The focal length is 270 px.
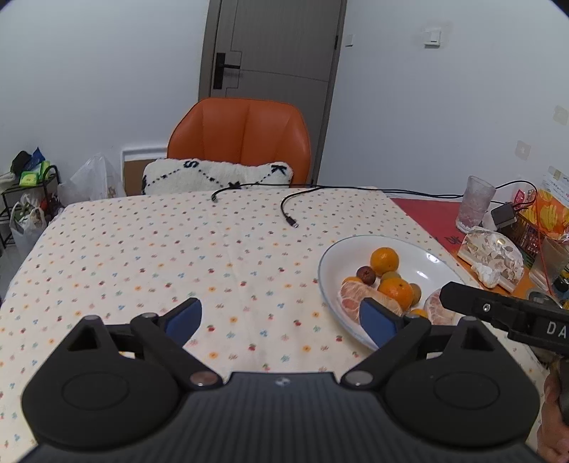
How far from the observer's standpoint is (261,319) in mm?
266

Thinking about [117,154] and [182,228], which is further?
[117,154]

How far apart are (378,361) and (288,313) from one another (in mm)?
215

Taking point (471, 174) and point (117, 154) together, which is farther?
point (117, 154)

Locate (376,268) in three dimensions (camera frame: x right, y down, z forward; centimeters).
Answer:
(12.1, 3.8, 32.7)

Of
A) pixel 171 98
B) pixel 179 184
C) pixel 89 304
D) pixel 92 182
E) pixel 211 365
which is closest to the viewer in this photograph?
pixel 211 365

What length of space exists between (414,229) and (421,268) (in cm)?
16.7

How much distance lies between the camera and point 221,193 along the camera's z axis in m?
0.51

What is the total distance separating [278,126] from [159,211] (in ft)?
1.80

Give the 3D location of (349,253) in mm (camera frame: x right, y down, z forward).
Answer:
(87, 18, 338)

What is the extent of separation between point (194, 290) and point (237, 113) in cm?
73.6

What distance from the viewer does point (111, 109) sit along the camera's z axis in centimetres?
123.2

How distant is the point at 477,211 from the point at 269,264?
0.50 metres

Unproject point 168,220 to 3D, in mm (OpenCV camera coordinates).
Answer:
(-186, -30, 403)

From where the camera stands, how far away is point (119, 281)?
274mm

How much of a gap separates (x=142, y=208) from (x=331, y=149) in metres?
1.52

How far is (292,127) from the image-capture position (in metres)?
0.81

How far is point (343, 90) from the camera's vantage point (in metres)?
1.50

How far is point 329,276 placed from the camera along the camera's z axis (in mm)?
294

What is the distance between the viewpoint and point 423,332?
0.08 m

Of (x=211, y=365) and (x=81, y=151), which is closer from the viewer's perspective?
(x=211, y=365)

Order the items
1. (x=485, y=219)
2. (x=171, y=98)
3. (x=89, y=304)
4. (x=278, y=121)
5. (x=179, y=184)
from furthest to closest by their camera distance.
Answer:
1. (x=171, y=98)
2. (x=278, y=121)
3. (x=179, y=184)
4. (x=485, y=219)
5. (x=89, y=304)

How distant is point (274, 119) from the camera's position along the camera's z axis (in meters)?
0.82
